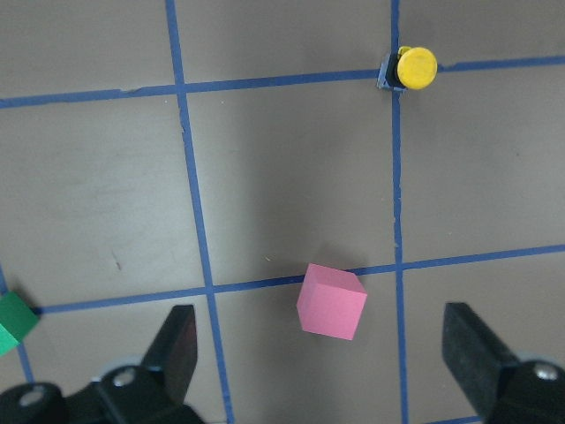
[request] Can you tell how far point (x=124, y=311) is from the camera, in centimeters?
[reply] 50.4 cm.
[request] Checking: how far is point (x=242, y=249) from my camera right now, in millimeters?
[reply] 499 mm.
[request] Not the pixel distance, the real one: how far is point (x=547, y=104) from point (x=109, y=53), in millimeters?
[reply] 502 mm.
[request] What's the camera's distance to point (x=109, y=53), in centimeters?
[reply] 43.3 cm.
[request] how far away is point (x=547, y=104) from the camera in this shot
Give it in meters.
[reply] 0.491 m.
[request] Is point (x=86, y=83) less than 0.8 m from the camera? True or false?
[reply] True.
